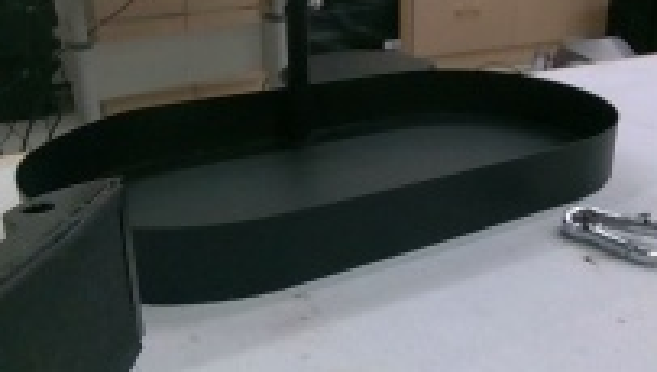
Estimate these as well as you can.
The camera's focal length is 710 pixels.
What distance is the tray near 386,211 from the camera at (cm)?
27 cm
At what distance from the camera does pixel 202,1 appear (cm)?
247 cm
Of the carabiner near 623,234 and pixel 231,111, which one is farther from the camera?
pixel 231,111
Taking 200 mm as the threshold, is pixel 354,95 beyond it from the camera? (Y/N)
Y
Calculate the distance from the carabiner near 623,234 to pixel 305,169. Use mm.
165 mm
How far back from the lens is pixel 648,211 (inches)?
12 in
